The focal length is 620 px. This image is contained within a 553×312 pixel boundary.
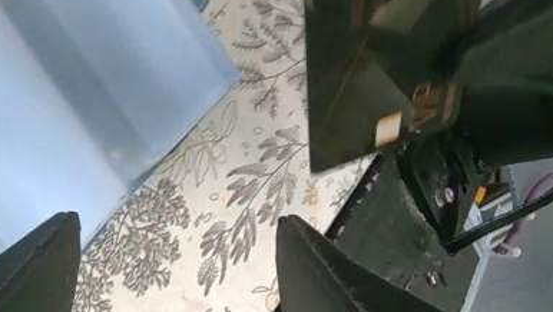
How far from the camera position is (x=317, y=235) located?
0.128 m

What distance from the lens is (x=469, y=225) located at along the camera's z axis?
463 millimetres

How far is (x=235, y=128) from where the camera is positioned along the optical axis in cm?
29.1

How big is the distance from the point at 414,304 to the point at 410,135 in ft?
0.385

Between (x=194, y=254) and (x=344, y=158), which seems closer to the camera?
(x=344, y=158)

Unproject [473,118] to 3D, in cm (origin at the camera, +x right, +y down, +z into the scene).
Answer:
(13.3, -2.6, 44.5)

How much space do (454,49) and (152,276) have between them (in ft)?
0.447

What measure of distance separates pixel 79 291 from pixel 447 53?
0.144 metres

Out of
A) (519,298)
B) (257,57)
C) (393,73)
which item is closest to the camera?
(393,73)

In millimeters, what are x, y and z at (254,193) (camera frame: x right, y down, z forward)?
(-11, 18, 293)

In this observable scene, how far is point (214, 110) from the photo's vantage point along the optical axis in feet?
0.925

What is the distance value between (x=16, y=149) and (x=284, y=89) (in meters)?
0.167

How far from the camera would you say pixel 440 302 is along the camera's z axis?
40.4 cm

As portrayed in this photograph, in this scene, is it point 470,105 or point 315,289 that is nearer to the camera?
point 315,289

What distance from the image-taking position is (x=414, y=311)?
9.1 cm

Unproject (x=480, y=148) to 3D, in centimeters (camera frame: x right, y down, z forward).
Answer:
(13.9, -0.6, 44.9)

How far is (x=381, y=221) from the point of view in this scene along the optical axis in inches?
14.78

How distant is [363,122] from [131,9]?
10.3 cm

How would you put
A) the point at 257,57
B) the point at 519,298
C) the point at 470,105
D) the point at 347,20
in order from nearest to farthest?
the point at 347,20
the point at 257,57
the point at 470,105
the point at 519,298

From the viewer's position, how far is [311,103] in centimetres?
17.6

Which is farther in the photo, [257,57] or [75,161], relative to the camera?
[257,57]

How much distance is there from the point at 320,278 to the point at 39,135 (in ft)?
0.420

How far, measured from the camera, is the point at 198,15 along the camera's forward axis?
0.255 metres
